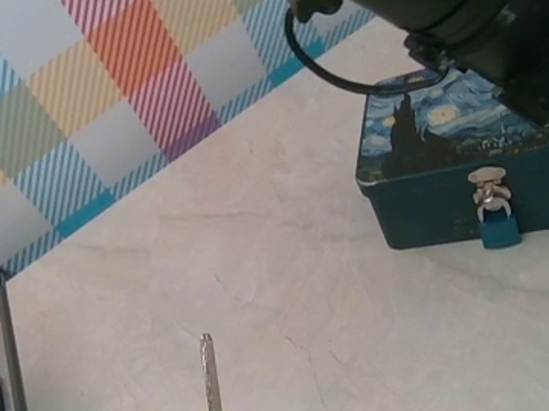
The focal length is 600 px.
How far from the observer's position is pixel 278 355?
45.0 centimetres

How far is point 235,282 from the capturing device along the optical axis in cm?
52.9

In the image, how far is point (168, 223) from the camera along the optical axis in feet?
2.106

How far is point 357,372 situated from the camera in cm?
41.2

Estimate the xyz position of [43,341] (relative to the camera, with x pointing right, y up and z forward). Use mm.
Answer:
(-235, -138, 582)

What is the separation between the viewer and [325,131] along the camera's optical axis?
64.2 cm

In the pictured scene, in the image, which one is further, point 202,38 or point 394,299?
point 202,38

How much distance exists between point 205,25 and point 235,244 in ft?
1.065

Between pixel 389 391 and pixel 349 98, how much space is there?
366 mm

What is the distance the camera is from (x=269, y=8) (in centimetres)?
78.8

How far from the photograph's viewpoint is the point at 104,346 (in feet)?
1.768

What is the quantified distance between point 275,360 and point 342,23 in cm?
54.2

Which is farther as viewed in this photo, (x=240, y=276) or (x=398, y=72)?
(x=398, y=72)

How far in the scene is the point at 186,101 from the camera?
78.8 centimetres

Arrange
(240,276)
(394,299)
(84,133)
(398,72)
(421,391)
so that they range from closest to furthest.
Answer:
(421,391) → (394,299) → (240,276) → (398,72) → (84,133)

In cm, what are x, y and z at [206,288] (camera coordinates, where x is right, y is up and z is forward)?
(-6.2, -7.6, 53.9)

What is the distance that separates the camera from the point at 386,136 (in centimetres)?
46.5

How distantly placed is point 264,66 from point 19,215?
37.7 cm

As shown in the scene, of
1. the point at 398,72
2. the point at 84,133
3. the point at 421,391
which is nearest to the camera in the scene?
the point at 421,391

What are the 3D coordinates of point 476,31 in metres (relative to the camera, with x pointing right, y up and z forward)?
(0.081, 0.070, 0.256)

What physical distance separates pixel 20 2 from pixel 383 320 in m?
0.512

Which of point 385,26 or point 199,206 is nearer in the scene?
point 199,206

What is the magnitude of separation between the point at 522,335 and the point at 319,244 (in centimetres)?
18.7
